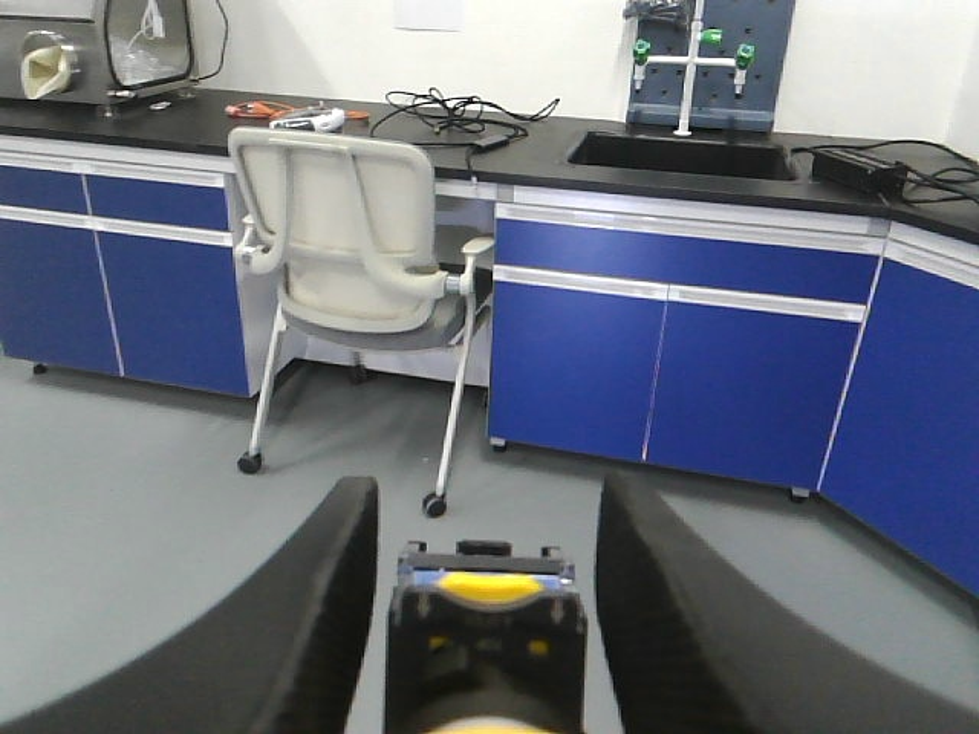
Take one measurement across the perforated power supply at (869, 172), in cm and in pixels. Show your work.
Physical size ≈ 19.0 cm
Endpoints: (814, 158), (905, 181)
Size in pixels = √((905 - 814)² + (181 - 158)²) = 94 px
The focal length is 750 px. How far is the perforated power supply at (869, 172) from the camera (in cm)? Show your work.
Distance = focal length × physical size / size in pixels = 750 × 19.0 / 94 = 151.6 cm
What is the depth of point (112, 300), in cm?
203.7
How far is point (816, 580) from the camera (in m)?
1.610
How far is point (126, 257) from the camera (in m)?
1.967
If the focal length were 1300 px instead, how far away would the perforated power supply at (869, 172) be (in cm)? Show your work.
Distance = focal length × physical size / size in pixels = 1300 × 19.0 / 94 = 262.8 cm
